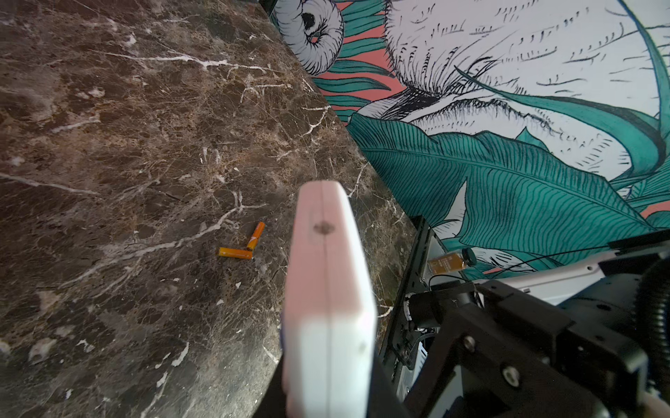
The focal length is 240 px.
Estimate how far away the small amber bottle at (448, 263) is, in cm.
57.9
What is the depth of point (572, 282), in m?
0.341
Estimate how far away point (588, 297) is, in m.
0.149
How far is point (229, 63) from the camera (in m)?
0.447
